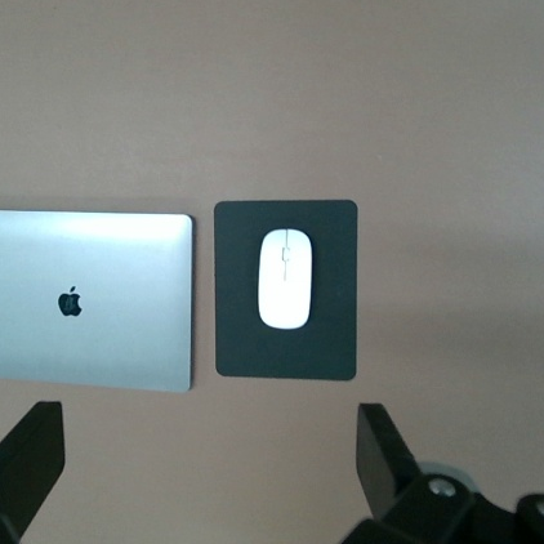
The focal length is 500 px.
- I'm curious, which is larger in real life, the mouse or the silver laptop?
- the silver laptop
- Getting the mouse to the silver laptop means moving it which way on screen, right or left?
- left
